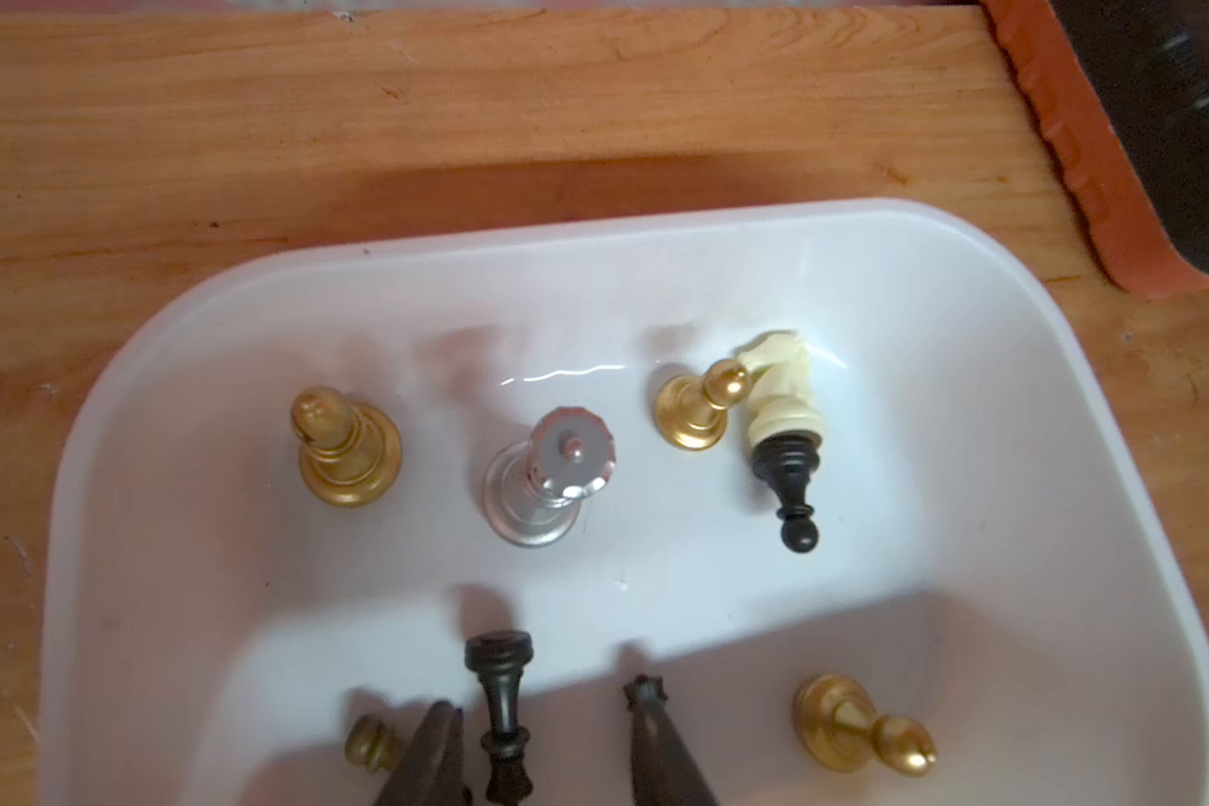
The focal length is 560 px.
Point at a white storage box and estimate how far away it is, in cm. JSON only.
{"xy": [685, 272], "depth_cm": 15.6}
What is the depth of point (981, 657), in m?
0.18
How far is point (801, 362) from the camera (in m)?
0.19
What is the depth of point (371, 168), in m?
0.21
